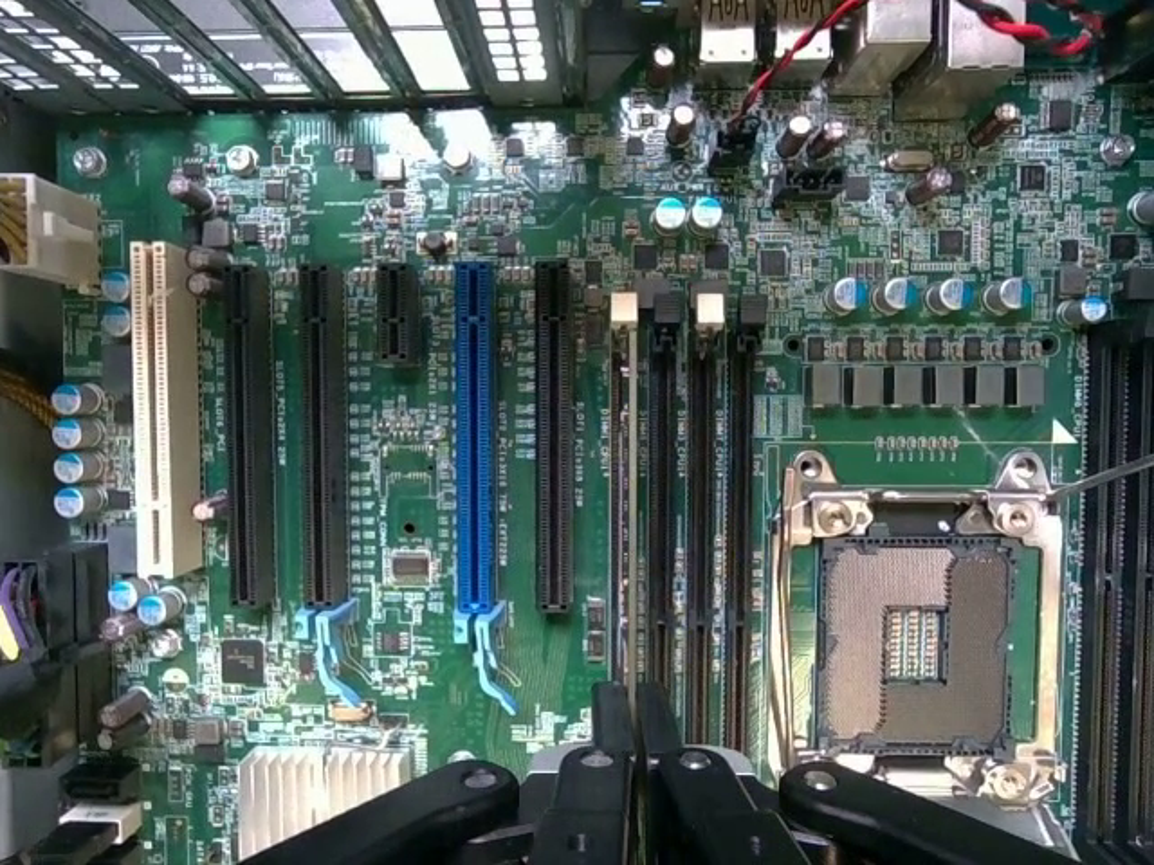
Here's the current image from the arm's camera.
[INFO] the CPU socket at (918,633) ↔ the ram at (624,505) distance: 8.6 cm.
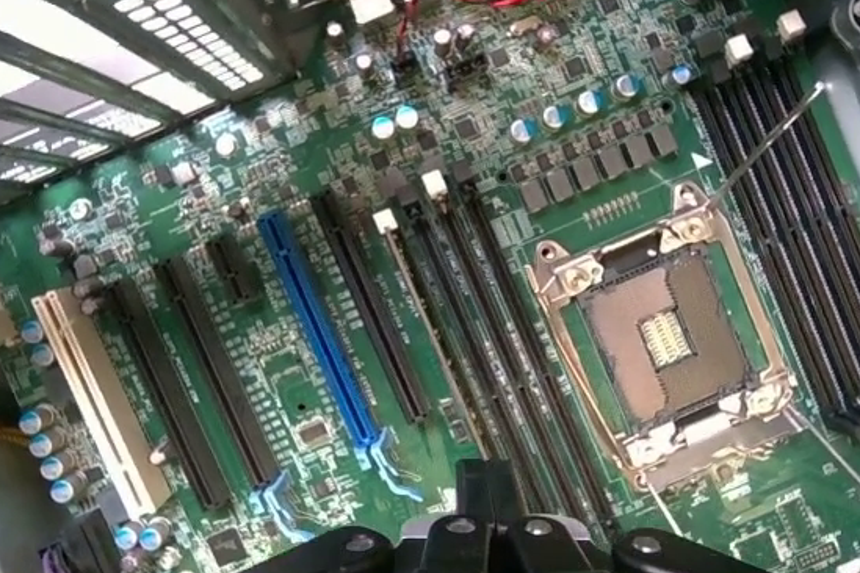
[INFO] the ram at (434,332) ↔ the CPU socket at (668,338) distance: 8.8 cm.
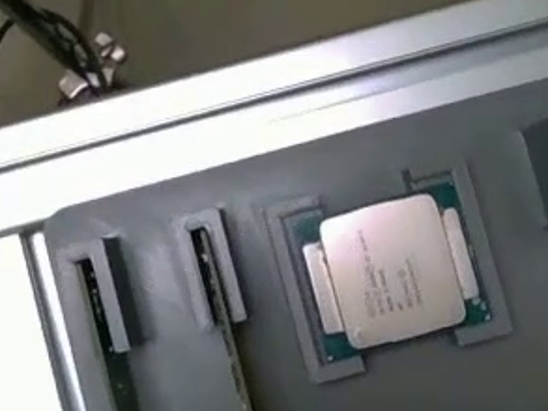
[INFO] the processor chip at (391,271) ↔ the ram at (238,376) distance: 5.7 cm.
